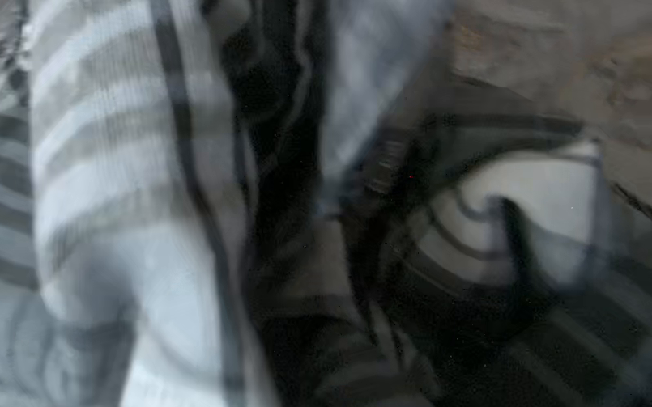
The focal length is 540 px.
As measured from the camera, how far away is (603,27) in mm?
273

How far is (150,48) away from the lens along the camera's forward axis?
0.070 metres

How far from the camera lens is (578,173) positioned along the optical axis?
0.439ft

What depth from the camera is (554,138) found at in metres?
0.137
